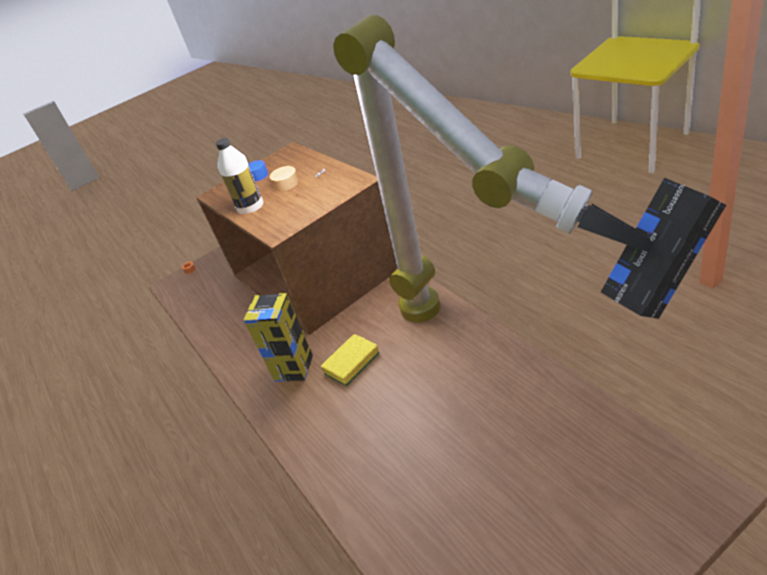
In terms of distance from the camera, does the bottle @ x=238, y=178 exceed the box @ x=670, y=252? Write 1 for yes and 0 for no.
1

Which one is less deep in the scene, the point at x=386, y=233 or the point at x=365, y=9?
point at x=386, y=233

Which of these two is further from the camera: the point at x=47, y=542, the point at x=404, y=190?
point at x=47, y=542

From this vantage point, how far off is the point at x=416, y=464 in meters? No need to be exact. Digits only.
1.1

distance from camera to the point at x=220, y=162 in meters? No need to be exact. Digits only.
1.4

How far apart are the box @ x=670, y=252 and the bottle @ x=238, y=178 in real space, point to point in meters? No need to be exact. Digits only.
0.9

